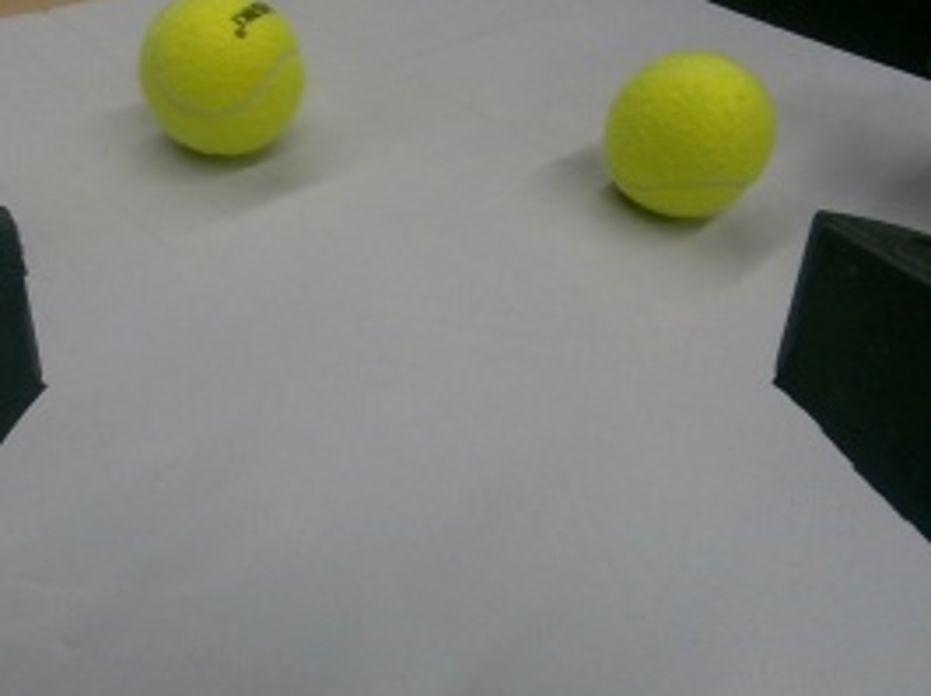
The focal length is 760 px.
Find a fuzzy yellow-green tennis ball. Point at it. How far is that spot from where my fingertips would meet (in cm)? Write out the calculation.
Where the fingertips would meet: at (408, 250), depth ~ 10.8 cm
Fuzzy yellow-green tennis ball: at (222, 75), depth ~ 28.9 cm
Forward = object depth - fingertip depth = 28.9 - 10.8 = 18.1 cm
Right of the fingertips ~ -6.3 cm
Down from the fingertips ~ -7.5 cm
Total distance = sqrt(forward**2 + right**2 + down**2) = sqrt(18.1**2 + (-6.3)**2 + (-7.5)**2) = 20.6 cm
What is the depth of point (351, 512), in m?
0.20
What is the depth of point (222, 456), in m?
0.21
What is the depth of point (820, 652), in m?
0.19
